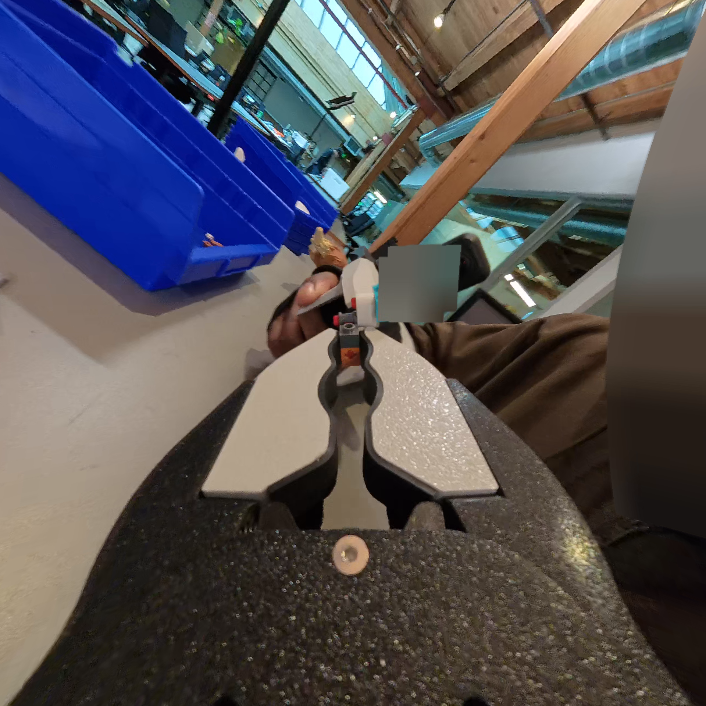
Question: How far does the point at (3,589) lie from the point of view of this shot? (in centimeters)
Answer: 10.1 centimeters.

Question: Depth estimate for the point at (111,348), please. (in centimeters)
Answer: 19.1 centimeters.

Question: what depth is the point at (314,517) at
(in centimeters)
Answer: 20.8 centimeters.

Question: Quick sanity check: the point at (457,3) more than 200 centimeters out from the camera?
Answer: Yes.

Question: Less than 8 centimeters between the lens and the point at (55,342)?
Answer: No.

